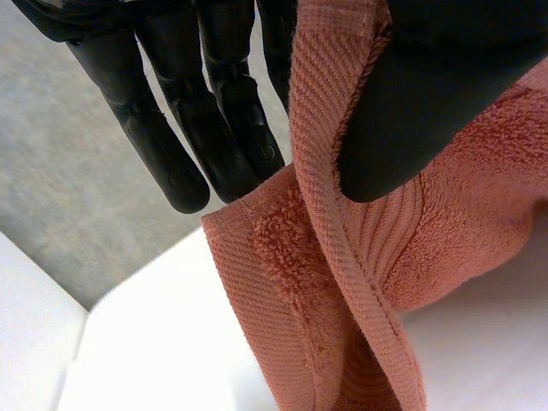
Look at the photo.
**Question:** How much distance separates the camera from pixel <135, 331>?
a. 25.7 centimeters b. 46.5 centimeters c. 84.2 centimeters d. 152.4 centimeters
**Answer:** b.

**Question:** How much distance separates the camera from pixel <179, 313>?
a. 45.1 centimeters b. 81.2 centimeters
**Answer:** a.

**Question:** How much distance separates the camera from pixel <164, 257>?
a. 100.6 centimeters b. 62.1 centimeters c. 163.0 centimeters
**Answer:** b.

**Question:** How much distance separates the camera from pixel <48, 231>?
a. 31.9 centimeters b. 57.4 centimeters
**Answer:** b.

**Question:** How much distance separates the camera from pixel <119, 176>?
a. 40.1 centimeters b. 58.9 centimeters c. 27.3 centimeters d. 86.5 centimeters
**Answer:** b.

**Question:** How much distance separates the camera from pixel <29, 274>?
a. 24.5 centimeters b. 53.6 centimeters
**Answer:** b.

